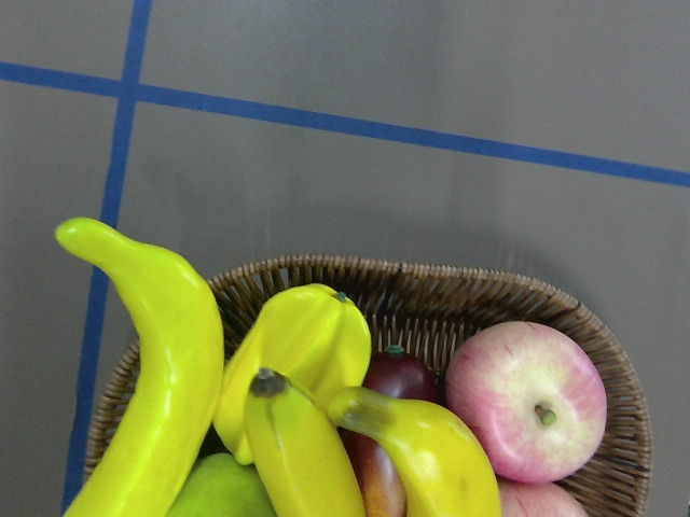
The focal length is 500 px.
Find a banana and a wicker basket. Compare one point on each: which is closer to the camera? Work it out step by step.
Banana: at (303, 463), depth ≈ 20.1 cm
Wicker basket: at (425, 307), depth ≈ 30.2 cm
Comparison: 20.1 < 30.2
Answer: banana
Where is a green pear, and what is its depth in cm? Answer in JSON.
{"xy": [221, 487], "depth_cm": 23.8}
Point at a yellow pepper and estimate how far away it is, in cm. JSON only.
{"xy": [309, 334], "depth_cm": 23.6}
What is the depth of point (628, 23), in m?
0.329
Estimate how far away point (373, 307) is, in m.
0.299
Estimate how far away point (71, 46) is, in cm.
28.6
